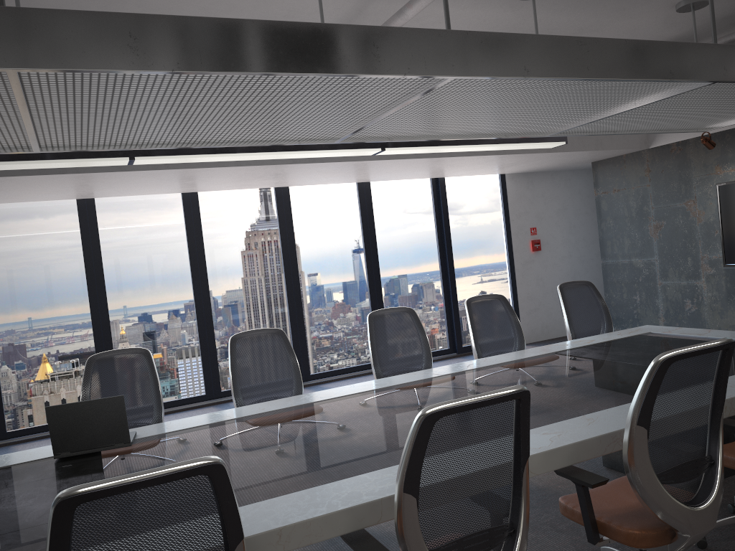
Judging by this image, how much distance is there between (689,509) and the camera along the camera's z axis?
2314 mm

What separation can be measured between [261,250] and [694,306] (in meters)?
5.36

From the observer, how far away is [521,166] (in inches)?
338

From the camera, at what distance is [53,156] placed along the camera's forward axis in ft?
14.2

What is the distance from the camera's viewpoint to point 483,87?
2959 mm

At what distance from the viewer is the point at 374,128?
3.64 metres

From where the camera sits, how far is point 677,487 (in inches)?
95.4

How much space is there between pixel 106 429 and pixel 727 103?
13.8 feet

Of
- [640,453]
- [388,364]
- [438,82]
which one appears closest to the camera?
[640,453]

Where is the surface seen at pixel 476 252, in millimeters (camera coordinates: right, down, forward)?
(1579, -339, 9243)

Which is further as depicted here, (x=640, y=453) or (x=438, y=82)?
(x=438, y=82)

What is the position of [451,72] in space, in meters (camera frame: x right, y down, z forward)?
(0.35, -0.84, 2.63)

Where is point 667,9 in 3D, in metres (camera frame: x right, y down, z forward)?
(2.50, -2.22, 5.30)

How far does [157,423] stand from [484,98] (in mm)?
2577

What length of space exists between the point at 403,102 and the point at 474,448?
5.61 ft

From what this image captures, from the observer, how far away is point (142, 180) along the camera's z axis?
6.12 meters

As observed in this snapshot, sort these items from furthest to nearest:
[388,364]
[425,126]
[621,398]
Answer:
1. [388,364]
2. [425,126]
3. [621,398]

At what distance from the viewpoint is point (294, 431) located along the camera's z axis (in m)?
3.23

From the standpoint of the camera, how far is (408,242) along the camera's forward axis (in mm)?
8861

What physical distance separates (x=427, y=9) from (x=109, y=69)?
10.5 feet

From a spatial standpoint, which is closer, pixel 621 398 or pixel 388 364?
pixel 621 398

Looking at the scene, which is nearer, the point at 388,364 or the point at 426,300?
the point at 388,364

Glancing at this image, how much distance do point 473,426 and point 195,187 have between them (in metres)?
5.73
